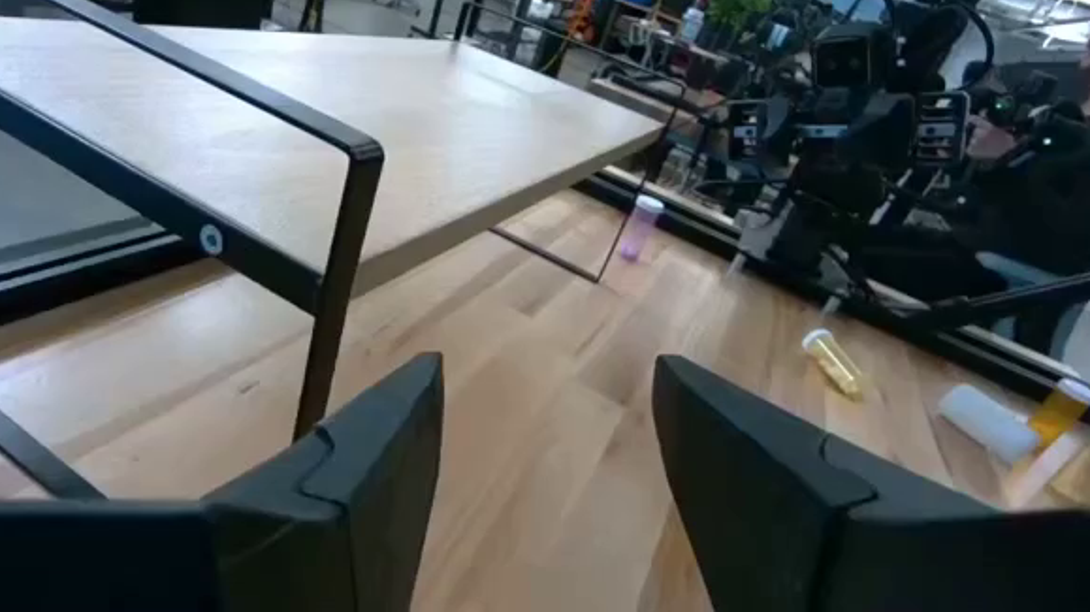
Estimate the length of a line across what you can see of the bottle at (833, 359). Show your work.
Actual size ≈ 6.5 cm
Edges: (810, 332), (862, 394)
Size in pixels = √((862 − 810)² + (394 − 332)²) = 81 px
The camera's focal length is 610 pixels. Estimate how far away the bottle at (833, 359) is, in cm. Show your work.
Depth = focal length × actual size ÷ size in pixels = 610 × 6.5 ÷ 81 = 49.0 cm
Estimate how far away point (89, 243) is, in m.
0.344
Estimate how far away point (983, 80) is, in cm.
48.6
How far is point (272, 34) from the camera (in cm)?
33.7
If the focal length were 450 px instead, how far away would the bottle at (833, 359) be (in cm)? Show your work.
Depth = focal length × actual size ÷ size in pixels = 450 × 6.5 ÷ 81 = 36.1 cm
